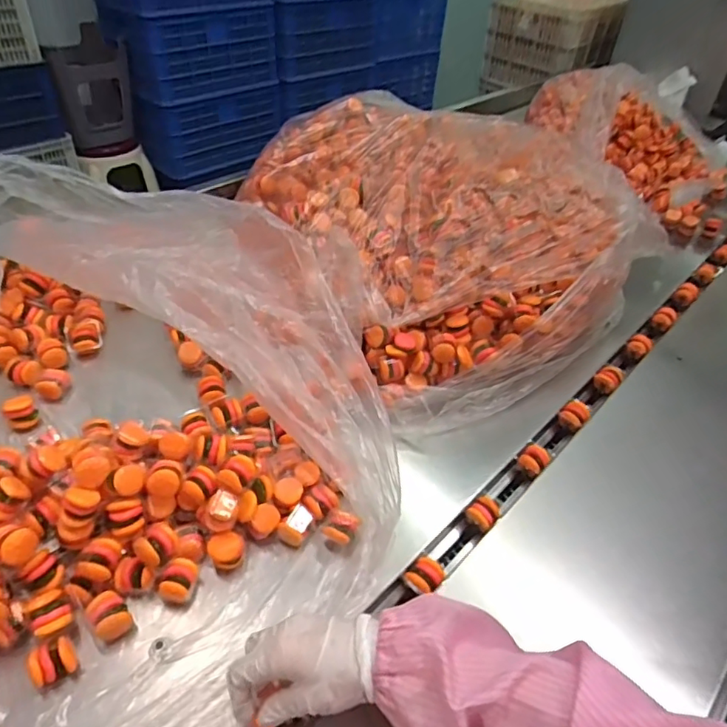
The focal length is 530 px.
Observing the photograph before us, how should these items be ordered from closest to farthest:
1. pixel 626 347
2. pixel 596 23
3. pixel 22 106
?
pixel 626 347 → pixel 596 23 → pixel 22 106

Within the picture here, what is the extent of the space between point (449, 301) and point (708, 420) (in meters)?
0.645

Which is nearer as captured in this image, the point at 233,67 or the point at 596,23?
the point at 596,23

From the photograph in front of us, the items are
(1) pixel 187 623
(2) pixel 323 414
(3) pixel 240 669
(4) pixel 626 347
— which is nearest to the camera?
(3) pixel 240 669

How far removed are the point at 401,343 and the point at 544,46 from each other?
4.837 ft

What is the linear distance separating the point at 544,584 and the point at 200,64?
6.820 ft

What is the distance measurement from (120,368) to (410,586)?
43.4 cm

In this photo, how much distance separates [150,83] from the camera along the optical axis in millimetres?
1989

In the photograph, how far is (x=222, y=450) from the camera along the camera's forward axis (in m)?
0.546

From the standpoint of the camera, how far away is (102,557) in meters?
0.463

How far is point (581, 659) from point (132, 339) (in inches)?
23.88

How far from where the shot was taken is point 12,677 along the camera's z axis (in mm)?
434

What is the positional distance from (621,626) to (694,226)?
76.4 centimetres

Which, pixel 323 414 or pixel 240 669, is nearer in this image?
pixel 240 669

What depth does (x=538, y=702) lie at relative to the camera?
344 millimetres

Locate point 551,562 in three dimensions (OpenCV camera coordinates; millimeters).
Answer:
(253, 268, 714)

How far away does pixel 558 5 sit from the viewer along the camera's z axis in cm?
155.8

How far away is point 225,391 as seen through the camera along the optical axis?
24.84 inches

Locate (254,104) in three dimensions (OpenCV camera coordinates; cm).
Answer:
(-45.5, -108.2, 221.8)

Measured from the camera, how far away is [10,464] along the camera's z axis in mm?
493

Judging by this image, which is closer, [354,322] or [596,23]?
[354,322]

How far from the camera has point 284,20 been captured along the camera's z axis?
7.013 feet

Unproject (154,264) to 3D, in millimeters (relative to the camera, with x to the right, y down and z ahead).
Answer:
(-230, -109, 585)
